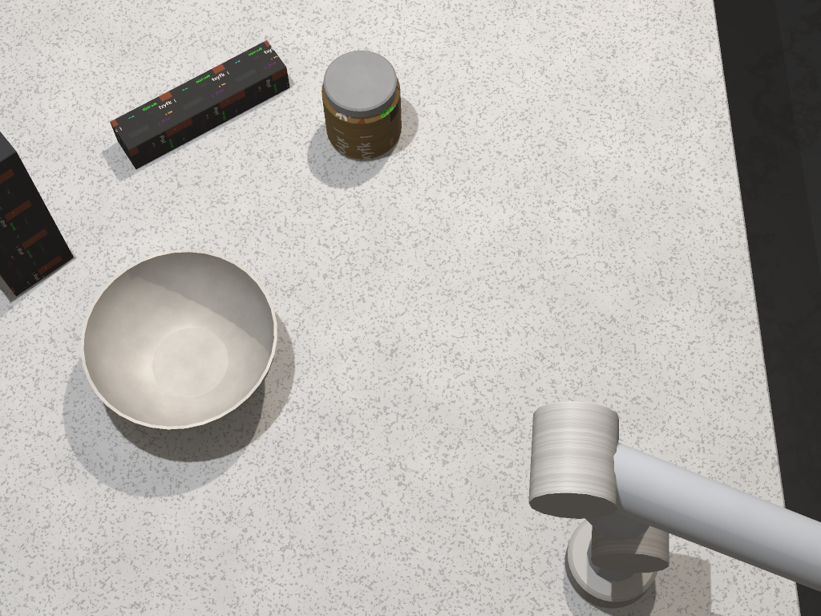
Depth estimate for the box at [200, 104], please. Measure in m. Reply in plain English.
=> In camera coordinates, the box at [200, 104] has a depth of 1.38 m.
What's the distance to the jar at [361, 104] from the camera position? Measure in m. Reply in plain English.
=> Along the camera's viewing axis, the jar at [361, 104] is 1.31 m out.
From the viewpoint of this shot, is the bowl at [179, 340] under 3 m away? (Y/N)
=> Y
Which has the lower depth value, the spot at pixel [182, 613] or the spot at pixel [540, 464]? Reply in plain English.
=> Comparing how far the spot at pixel [182, 613] and the spot at pixel [540, 464] are from the camera, the nearer is the spot at pixel [540, 464].
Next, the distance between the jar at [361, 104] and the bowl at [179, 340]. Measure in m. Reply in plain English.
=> Measured point to point, the jar at [361, 104] and the bowl at [179, 340] are 0.30 m apart.
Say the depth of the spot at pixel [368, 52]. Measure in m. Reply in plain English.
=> The spot at pixel [368, 52] sits 1.34 m from the camera.
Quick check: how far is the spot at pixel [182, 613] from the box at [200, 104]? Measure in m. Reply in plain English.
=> In the real scene, the spot at pixel [182, 613] and the box at [200, 104] are separated by 0.53 m, point to point.
